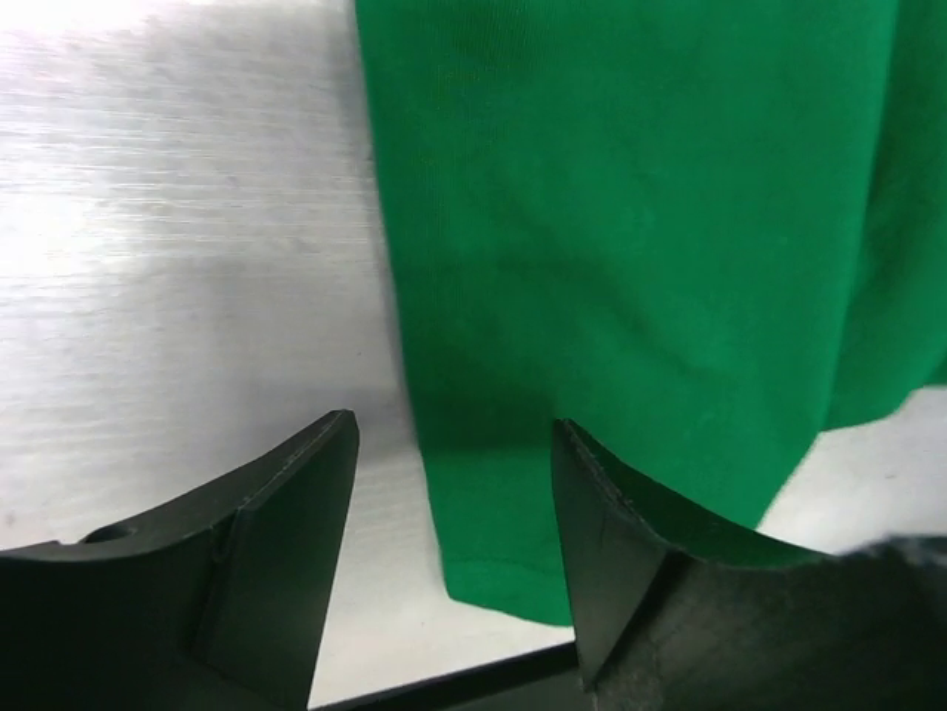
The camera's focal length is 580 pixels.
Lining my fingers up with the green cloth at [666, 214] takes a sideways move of 6 centimetres right.
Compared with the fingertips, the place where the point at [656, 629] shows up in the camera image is lower.
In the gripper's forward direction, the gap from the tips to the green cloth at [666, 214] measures 5 centimetres.
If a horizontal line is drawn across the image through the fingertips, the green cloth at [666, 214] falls above it.
